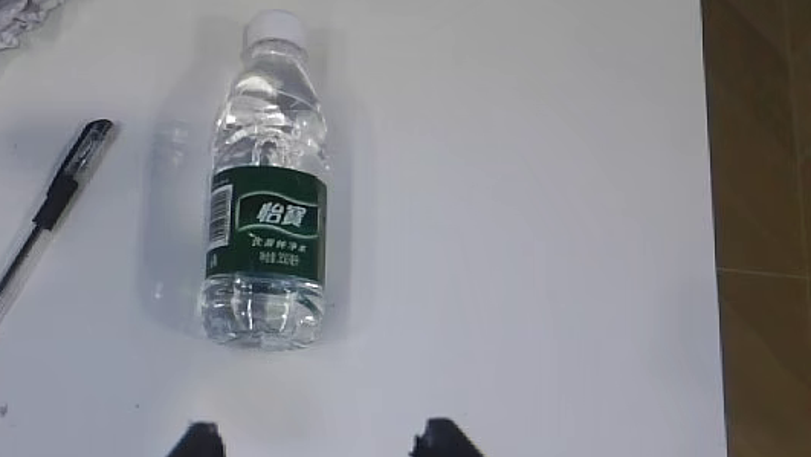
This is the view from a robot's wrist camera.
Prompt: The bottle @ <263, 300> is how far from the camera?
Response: About 35.3 centimeters from the camera.

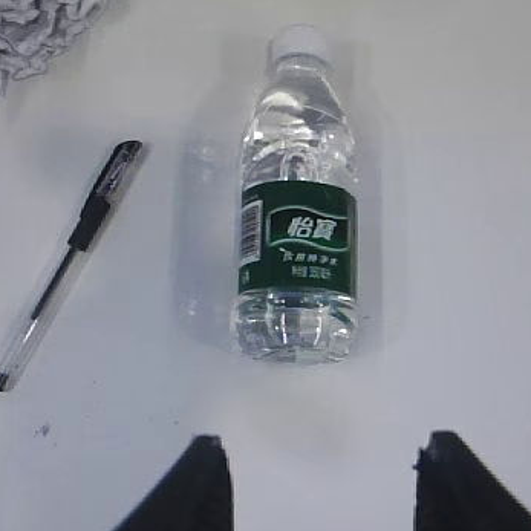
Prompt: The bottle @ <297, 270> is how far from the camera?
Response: About 35.3 centimeters from the camera.

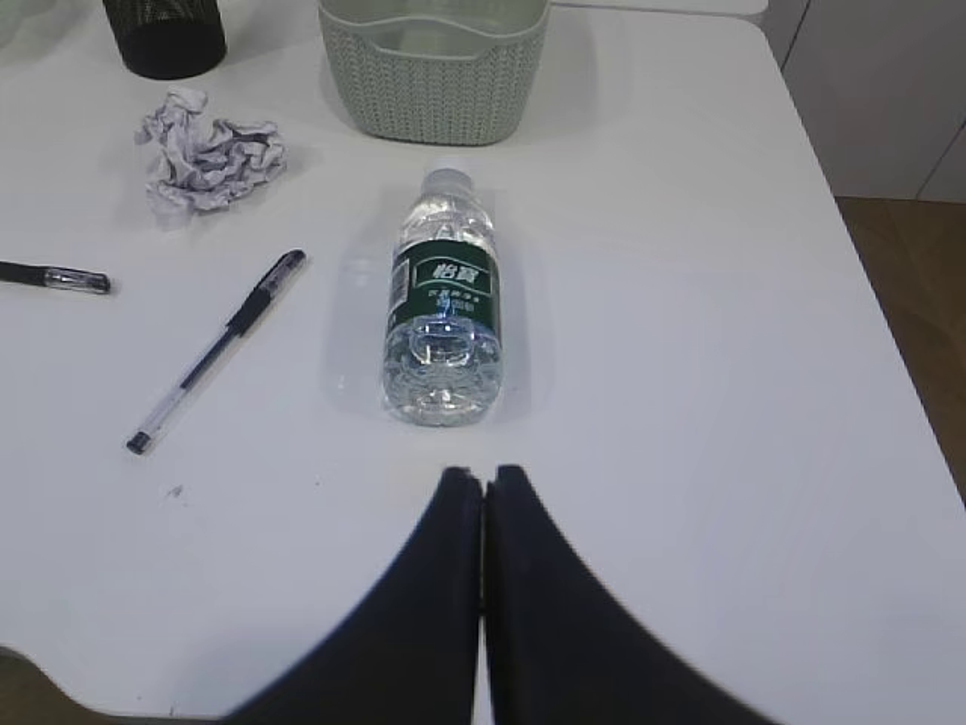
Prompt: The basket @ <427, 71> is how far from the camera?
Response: About 48.1 centimeters from the camera.

